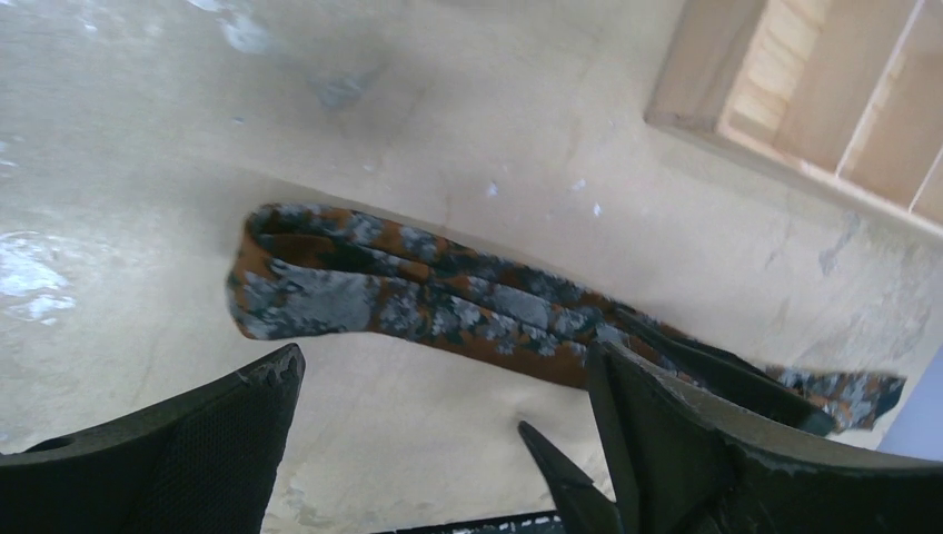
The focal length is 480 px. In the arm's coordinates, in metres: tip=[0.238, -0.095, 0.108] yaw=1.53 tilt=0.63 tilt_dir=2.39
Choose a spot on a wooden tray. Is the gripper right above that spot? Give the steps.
Wooden tray: pixel (800, 82)
Going straight down, the gripper lands at: (379, 264)
Offset right in the image ≈ 0.280 m
Offset up in the image ≈ 0.082 m
Image right, in the arm's axes = (cos(yaw), sin(yaw)) = (cos(1.53), sin(1.53)) = (0.041, 0.999)
Image up, in the arm's axes = (-sin(yaw), cos(yaw)) = (-0.999, 0.041)
Move = offset right · image right + offset up · image up = 0.280 · (0.041, 0.999) + 0.082 · (-0.999, 0.041) = (-0.070, 0.283) m
New position = tip + move = (0.238, -0.095) + (-0.070, 0.283) = (0.168, 0.188) m
Distance to move = √((-0.070)² + 0.283²) = 0.292 m
Lined up (within 0.02 m)? 0.292 ≥ 0.02, so no
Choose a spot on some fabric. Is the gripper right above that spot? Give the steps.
Fabric: pixel (512, 314)
Going straight down, the gripper lands at: (379, 264)
Offset right in the image ≈ 0.076 m
Offset up in the image ≈ -0.044 m
Image right, in the arm's axes = (cos(yaw), sin(yaw)) = (cos(1.53), sin(1.53)) = (0.041, 0.999)
Image up, in the arm's axes = (-sin(yaw), cos(yaw)) = (-0.999, 0.041)
Move = offset right · image right + offset up · image up = 0.076 · (0.041, 0.999) + (-0.044) · (-0.999, 0.041) = (0.047, 0.074) m
New position = tip + move = (0.238, -0.095) + (0.047, 0.074) = (0.285, -0.021) m
Distance to move = √(0.047² + 0.074²) = 0.088 m
Lined up (within 0.02 m)? 0.088 ≥ 0.02, so no
